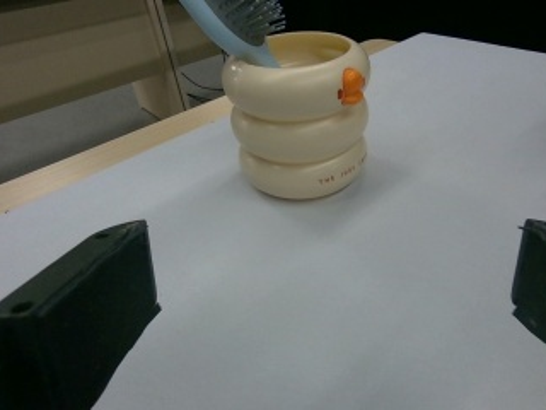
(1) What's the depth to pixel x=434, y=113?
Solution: 36.9 cm
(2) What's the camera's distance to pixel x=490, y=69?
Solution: 44.0 cm
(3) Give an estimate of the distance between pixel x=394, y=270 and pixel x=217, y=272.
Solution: 11.3 cm
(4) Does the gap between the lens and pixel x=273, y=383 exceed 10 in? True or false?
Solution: false
